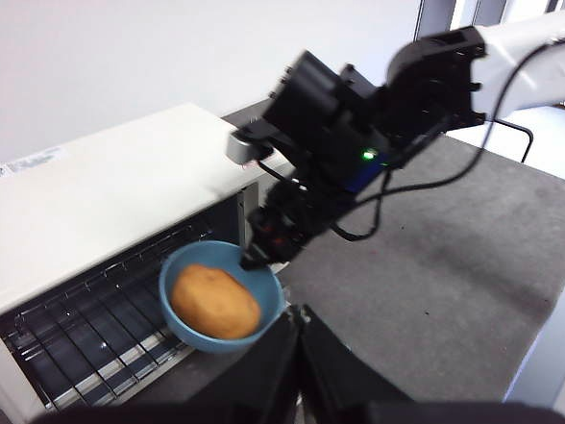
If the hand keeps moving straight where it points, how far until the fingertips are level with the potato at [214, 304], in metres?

0.291

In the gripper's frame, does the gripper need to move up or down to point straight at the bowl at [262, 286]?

down

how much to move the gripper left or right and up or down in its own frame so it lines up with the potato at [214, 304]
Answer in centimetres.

8.7 left, 15.7 down

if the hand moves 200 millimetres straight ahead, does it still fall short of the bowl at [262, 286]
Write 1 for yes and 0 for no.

1

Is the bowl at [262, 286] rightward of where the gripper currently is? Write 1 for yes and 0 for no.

0

